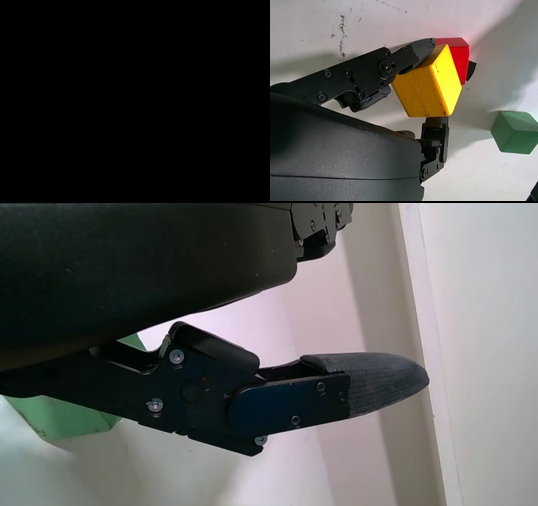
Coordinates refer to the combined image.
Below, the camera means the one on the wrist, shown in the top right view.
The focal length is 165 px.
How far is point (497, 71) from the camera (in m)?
0.24
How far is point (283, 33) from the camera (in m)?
0.23
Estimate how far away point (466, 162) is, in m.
0.34
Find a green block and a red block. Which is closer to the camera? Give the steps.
Green block: pixel (515, 131), depth ≈ 23.3 cm
Red block: pixel (459, 53), depth ≈ 18.3 cm
Depths: 18.3 < 23.3
Closer: red block
